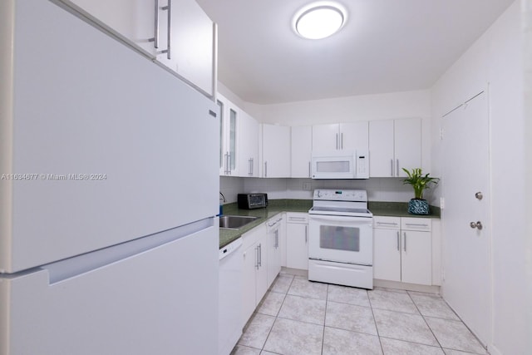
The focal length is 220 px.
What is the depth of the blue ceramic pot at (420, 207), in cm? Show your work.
Edge pixels: (408, 206), (429, 206)
Real span: about 24.2 cm
Span in the image = 429 - 408 = 21 px
Depth = focal length * real span / span in the image = 220 * 24.2 / 21 = 253.5 cm
